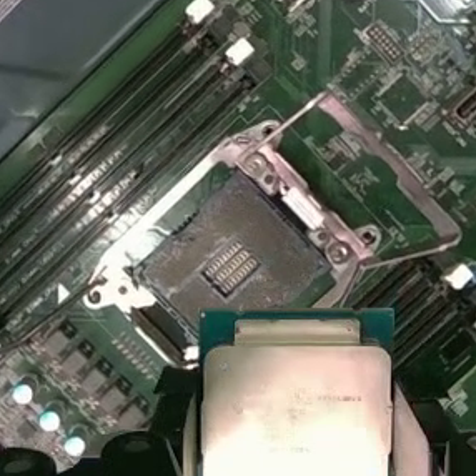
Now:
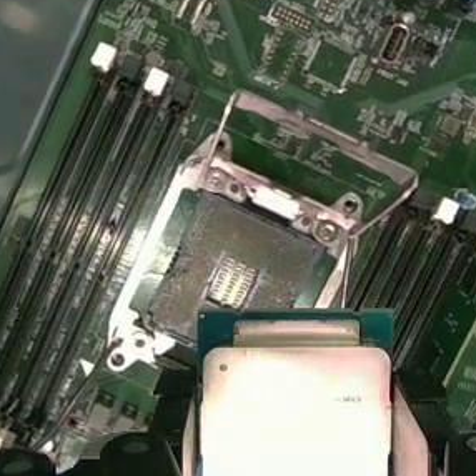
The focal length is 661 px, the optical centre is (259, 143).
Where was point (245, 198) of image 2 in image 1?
[275, 193]
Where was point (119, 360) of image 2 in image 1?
[95, 298]
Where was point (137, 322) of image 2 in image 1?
[127, 269]
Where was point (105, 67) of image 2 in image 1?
[196, 19]
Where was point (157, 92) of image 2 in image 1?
[236, 61]
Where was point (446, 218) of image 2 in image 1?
[456, 284]
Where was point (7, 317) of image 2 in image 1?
[5, 216]
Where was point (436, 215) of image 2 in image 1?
[448, 277]
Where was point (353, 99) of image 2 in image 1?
[410, 139]
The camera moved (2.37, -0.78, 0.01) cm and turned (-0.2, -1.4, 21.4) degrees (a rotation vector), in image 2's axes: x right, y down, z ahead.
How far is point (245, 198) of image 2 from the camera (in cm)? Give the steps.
Match in image 1: (275, 193)
Lens distortion: small
Without the rotation = (275, 193) rotated by (0.2, 1.4, -21.4) degrees = (308, 179)
Disparity in x = 308 - 245 = 63 px
Pixels from centre = 308 - 259 = 49 px
Depth = (focal length · move right - pixels from centre · move ahead) / disparity = (661 · 2.37 - 49 · 0.01) / 63 = (1566.57 - 0.49) / 63 = 1566.08 / 63 = 24.9 cm
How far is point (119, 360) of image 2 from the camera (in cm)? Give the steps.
Match in image 1: (95, 298)
Lens distortion: small
Without the rotation = (95, 298) rotated by (0.2, 1.4, -21.4) degrees = (179, 341)
Disparity in x = 179 - 119 = 60 px
Pixels from centre = 179 - 259 = -80 px
Depth = (focal length · move right - pixels from centre · move ahead) / disparity = (661 · 2.37 - (-80) · 0.01) / 60 = (1566.57 - (-0.8)) / 60 = 1567.37 / 60 = 26.1 cm
